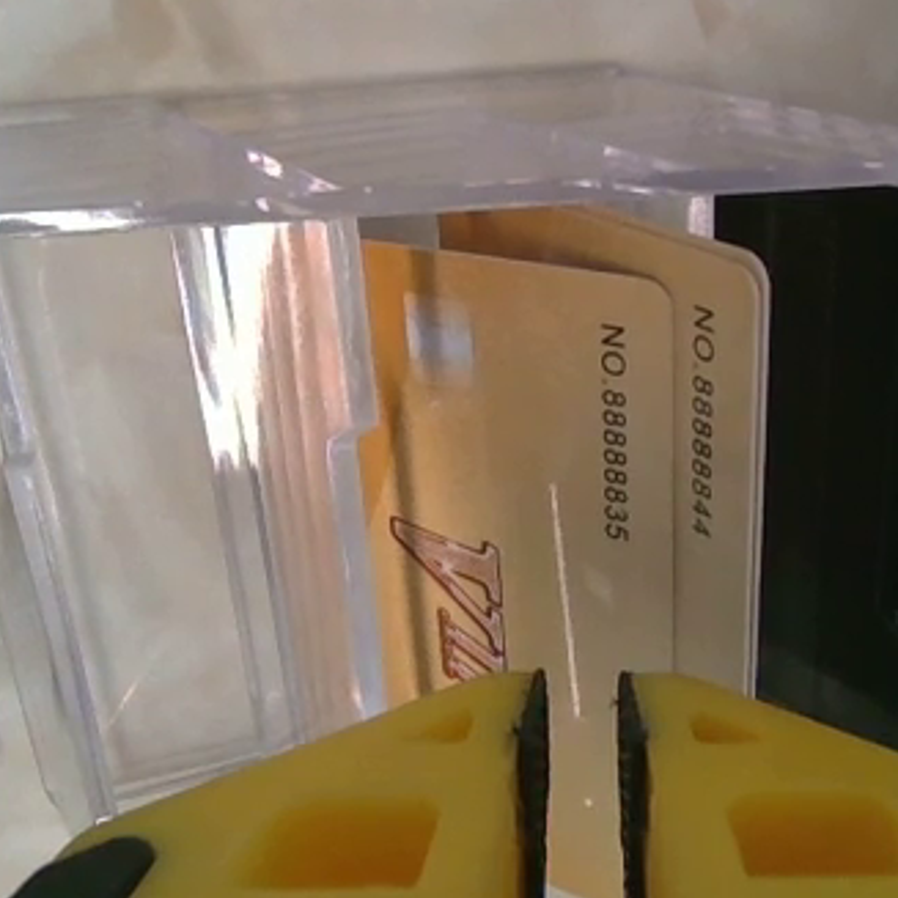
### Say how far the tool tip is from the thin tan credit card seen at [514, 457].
3 cm

